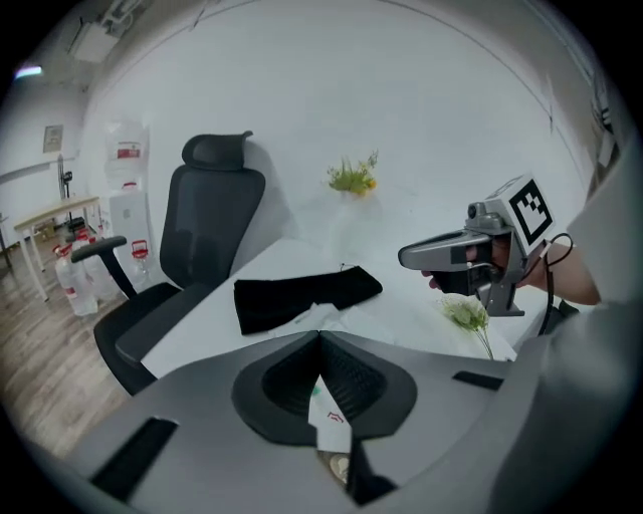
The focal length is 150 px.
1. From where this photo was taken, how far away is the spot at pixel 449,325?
31.5 centimetres.
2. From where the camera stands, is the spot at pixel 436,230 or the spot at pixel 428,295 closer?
The spot at pixel 428,295.
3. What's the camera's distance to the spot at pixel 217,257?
50.6 centimetres.
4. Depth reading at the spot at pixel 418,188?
50.3 centimetres.
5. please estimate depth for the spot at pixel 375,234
59.4 centimetres.
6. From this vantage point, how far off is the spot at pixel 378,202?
54.9 centimetres.
